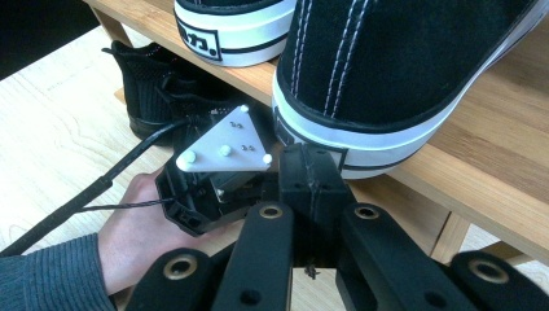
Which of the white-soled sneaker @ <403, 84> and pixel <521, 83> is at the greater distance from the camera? pixel <521, 83>
